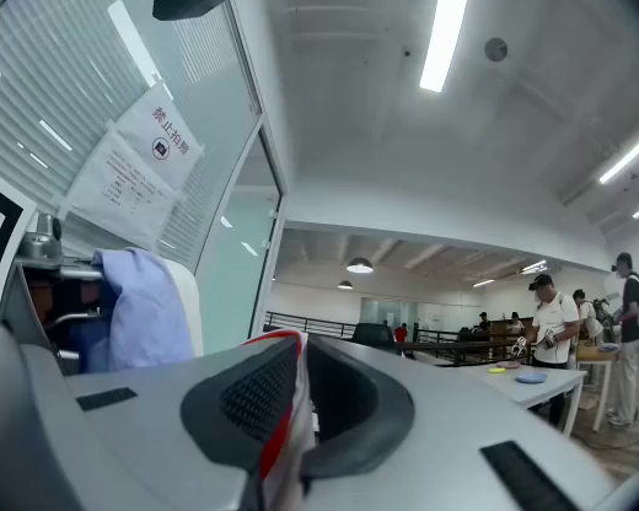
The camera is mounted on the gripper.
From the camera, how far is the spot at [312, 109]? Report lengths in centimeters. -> 205.3 cm
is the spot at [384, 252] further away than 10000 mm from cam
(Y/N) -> N
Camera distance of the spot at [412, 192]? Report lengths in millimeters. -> 2108 mm
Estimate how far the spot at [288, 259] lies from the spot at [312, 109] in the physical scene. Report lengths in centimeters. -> 621.0 cm
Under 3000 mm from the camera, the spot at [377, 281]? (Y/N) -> N
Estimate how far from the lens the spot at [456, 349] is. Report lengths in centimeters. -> 162.6 cm
